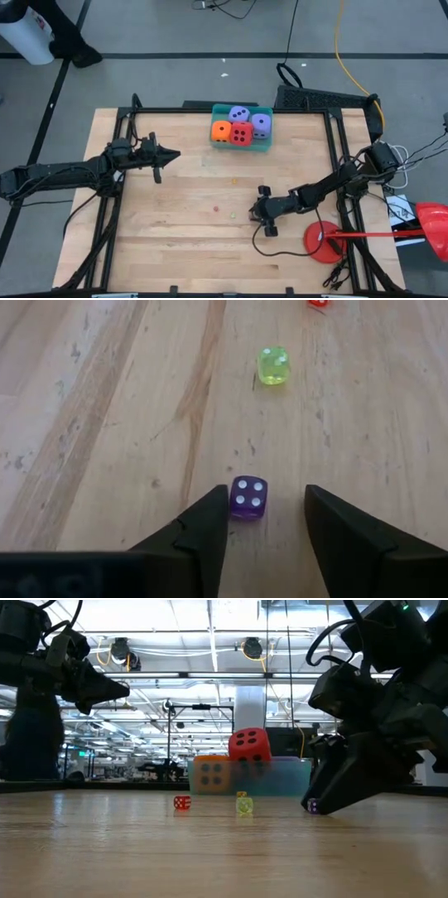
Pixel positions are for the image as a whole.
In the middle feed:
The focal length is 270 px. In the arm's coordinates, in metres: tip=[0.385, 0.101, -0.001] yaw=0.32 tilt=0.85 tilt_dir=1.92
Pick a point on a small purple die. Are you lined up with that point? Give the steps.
Small purple die: at (248, 499)
Where the gripper would land if lowered vertically: (265, 495)
Offset right in the picture ≈ -0.007 m
Offset up in the picture ≈ -0.004 m
Picture right, in the arm's axes = (cos(yaw), sin(yaw)) = (cos(0.32), sin(0.32)) = (0.949, 0.315)
Picture up, in the arm's axes = (-sin(yaw), cos(yaw)) = (-0.315, 0.949)
Move = offset right · picture right + offset up · picture up = -0.007 · (0.949, 0.315) + (-0.004) · (-0.315, 0.949) = (-0.005, -0.006) m
Target = tip + move = (0.385, 0.101) + (-0.005, -0.006) = (0.380, 0.095) m
Length of the move = √((-0.005)² + (-0.006)²) = 0.008 m
Lined up (within 0.02 m)? 0.008 < 0.02, so yes
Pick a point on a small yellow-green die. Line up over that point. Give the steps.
Small yellow-green die: at (273, 363)
Where the gripper would land if lowered vertically: (265, 495)
Offset right in the picture ≈ 0.006 m
Offset up in the picture ≈ 0.061 m
Picture right, in the arm's axes = (cos(yaw), sin(yaw)) = (cos(0.32), sin(0.32)) = (0.949, 0.315)
Picture up, in the arm's axes = (-sin(yaw), cos(yaw)) = (-0.315, 0.949)
Move = offset right · picture right + offset up · picture up = 0.006 · (0.949, 0.315) + 0.061 · (-0.315, 0.949) = (-0.014, 0.060) m
Target = tip + move = (0.385, 0.101) + (-0.014, 0.060) = (0.371, 0.161) m
Length of the move = √((-0.014)² + 0.060²) = 0.062 m
Lined up before moving (within 0.02 m)? 0.062 ≥ 0.02, so no
